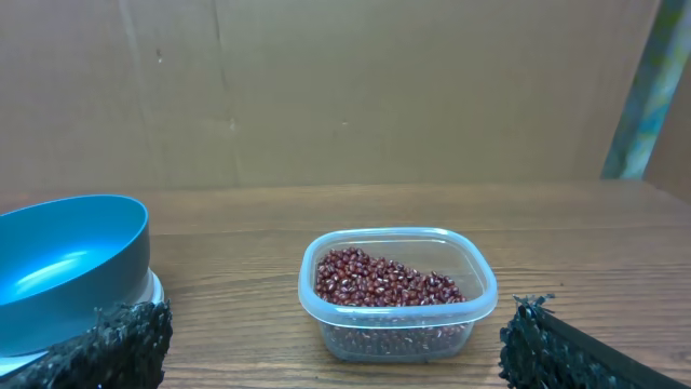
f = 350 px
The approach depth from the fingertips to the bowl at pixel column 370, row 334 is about 12.5 centimetres.
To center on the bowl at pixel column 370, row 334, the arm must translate right.
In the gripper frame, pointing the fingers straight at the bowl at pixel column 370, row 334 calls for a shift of 2.1 centimetres to the right and 13.7 centimetres down.
